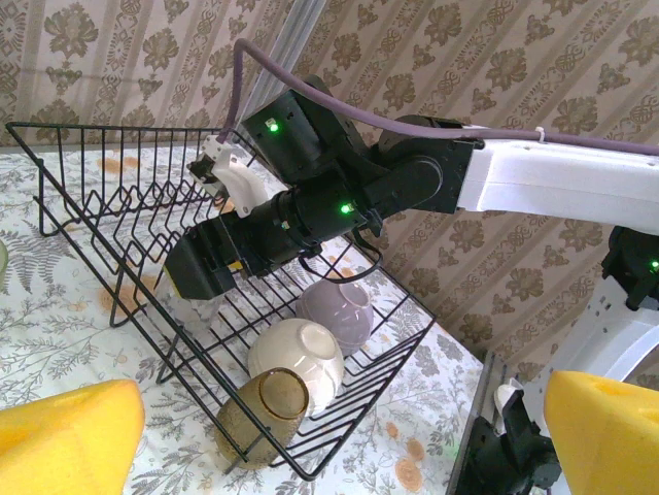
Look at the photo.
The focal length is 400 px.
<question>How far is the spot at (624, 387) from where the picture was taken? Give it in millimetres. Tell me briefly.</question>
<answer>The spot at (624, 387) sits 80mm from the camera.</answer>
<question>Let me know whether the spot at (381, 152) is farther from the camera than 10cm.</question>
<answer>yep</answer>
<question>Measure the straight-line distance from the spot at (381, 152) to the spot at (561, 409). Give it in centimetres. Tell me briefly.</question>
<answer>Between the spot at (381, 152) and the spot at (561, 409), the distance is 24.6cm.</answer>
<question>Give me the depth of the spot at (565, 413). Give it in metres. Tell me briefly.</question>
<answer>The depth of the spot at (565, 413) is 0.085m.</answer>
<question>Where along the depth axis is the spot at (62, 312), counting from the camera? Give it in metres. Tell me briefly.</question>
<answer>Measured from the camera, the spot at (62, 312) is 0.406m away.</answer>
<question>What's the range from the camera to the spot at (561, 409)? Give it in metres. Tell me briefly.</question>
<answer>From the viewpoint of this photo, the spot at (561, 409) is 0.087m away.</answer>
